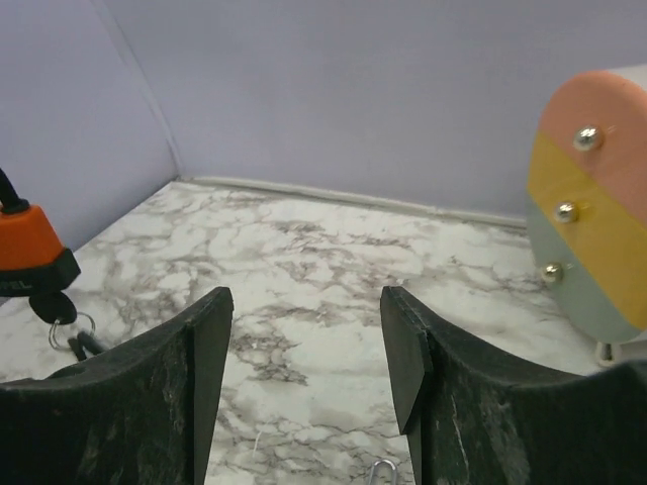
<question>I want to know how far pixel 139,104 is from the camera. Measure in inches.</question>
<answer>approximately 32.3 inches</answer>
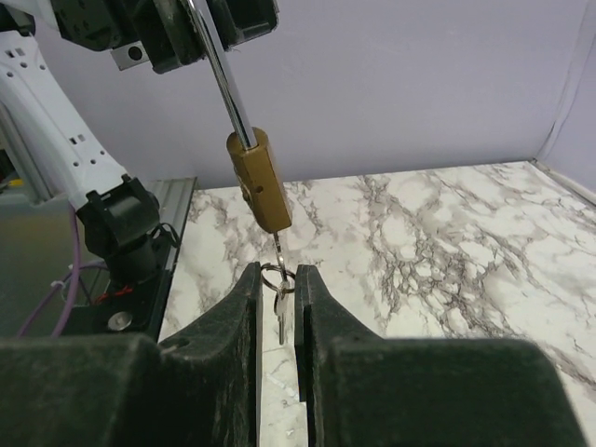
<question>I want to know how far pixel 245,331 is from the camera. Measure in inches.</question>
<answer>approximately 3.3 inches</answer>
